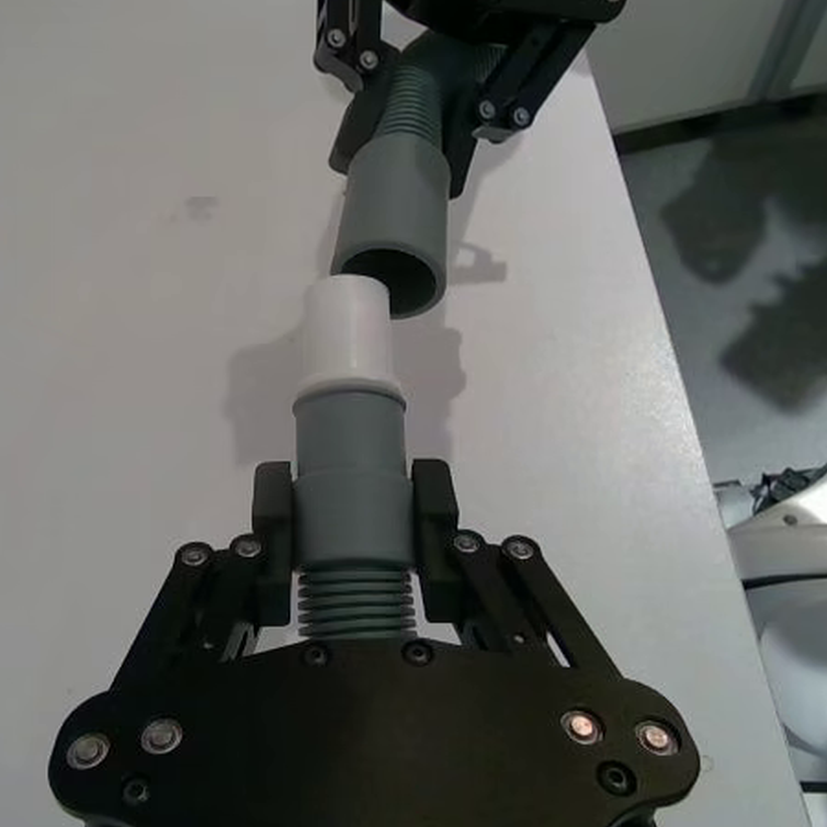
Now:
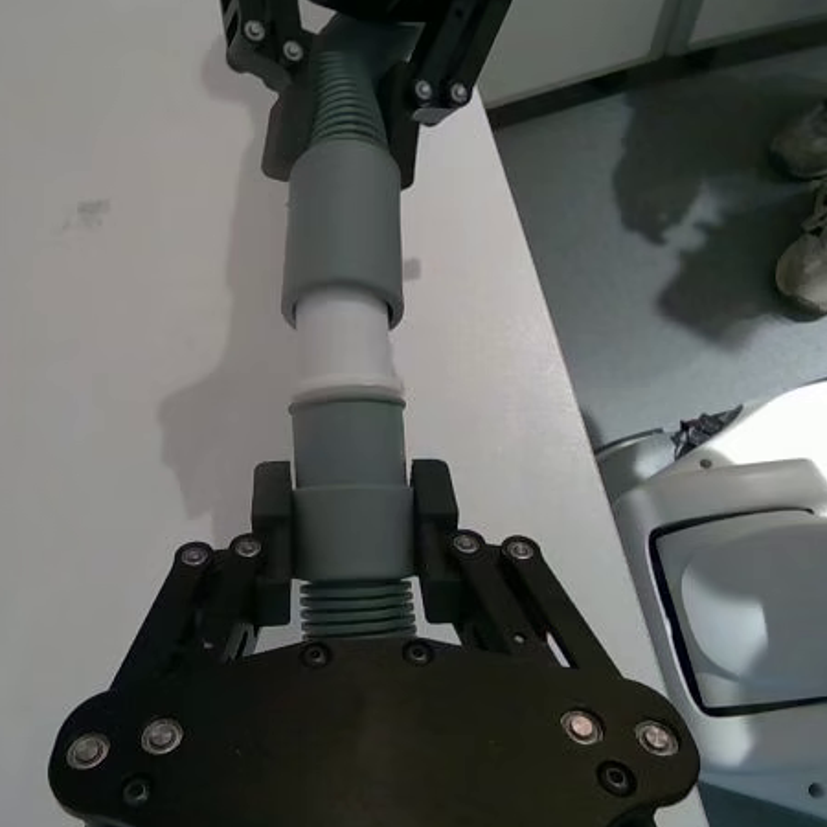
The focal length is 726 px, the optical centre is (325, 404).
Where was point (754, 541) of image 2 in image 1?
out of view
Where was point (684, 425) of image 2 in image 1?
[766, 478]
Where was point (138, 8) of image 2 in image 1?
[257, 12]
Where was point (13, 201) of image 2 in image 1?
[123, 189]
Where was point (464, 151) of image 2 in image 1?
[580, 168]
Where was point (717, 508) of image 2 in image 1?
[802, 567]
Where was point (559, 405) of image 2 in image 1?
[672, 432]
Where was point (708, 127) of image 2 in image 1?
[804, 175]
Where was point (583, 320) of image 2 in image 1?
hidden
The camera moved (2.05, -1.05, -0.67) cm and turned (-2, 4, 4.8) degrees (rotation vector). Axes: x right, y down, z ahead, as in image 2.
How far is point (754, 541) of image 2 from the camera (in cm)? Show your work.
Same point in image 1: out of view, so can't triangulate
Estimated depth ≈ 65.8 cm
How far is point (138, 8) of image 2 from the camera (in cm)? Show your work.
Same point in image 1: (257, 12)
Lens distortion: small
With the camera's turn undone = (257, 12) rotated by (2, -4, -4.8) degrees = (169, -16)
Shift in x = 169 − 138 = 31 px
Pixels from centre = 169 − 325 = -156 px
Depth = (focal length × move right − pixels from centre × move ahead) ÷ shift = (726 × 2.05 − (-156) × (-0.67)) ÷ 31 = (1488.3 − 104.52) ÷ 31 = 1383.78 ÷ 31 = 44.6 cm
